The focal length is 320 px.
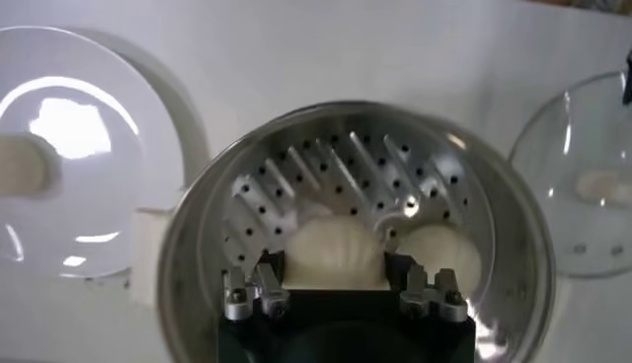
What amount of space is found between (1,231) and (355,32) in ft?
1.751

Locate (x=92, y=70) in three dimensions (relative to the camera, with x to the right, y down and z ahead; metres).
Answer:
(-0.274, -0.136, 0.387)

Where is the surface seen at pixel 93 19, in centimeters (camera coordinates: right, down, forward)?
(-26.7, -19.3, 37.8)

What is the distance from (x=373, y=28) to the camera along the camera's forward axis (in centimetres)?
38.4

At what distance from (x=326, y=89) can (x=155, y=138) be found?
0.223m

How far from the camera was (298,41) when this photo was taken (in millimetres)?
387

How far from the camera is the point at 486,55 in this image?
39.3 cm

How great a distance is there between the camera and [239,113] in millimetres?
406

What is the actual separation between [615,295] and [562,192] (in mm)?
194

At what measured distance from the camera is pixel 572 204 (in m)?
0.442

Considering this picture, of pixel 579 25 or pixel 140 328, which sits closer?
pixel 579 25

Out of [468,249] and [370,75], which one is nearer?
[468,249]

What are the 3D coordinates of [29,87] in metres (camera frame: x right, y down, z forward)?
(-0.355, -0.117, 0.392)

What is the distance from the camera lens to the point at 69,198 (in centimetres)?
42.5

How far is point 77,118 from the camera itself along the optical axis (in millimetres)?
401

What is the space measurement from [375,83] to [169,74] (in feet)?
0.832

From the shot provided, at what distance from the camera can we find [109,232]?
43.1cm

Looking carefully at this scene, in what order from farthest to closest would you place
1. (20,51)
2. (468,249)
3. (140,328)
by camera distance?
1. (140,328)
2. (20,51)
3. (468,249)

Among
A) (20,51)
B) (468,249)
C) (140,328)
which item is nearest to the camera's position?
(468,249)

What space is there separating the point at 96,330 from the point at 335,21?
21.41 inches

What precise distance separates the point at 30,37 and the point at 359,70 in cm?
39.0

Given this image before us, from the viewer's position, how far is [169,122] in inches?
15.74
